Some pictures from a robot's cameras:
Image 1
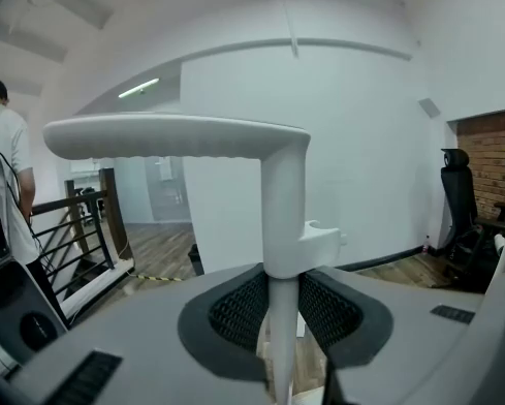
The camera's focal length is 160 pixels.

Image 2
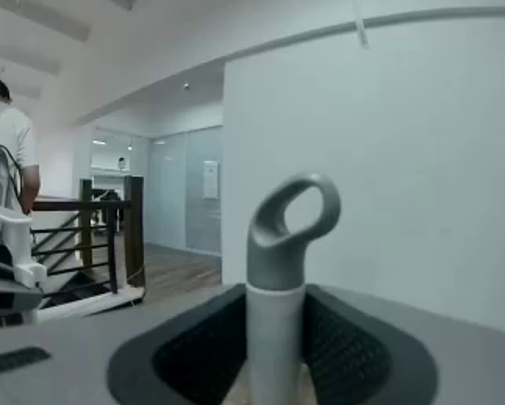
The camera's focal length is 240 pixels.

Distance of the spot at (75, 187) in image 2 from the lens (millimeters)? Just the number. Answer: 3536
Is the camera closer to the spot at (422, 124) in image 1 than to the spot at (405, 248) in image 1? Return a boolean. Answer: true
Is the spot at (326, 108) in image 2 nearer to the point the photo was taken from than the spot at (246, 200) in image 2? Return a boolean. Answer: true
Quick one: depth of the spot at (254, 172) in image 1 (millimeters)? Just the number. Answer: 1199
